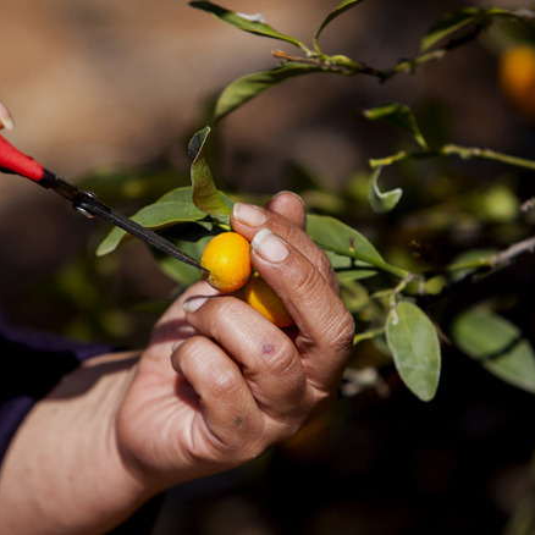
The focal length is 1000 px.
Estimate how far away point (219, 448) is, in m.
0.411
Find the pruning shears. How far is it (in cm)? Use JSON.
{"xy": [29, 169], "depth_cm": 36.1}
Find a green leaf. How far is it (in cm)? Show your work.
Location: (257, 86)
Edge pixels: (214, 106), (316, 65)
Apparent span = √((316 - 214)² + (106 - 65)²) = 110 px
True span ≈ 4.6 cm
Distance = focal length · true span / apparent span = 1000 · 4.6 / 110 = 41.8 cm
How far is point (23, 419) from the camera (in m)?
0.529
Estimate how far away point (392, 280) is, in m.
0.414
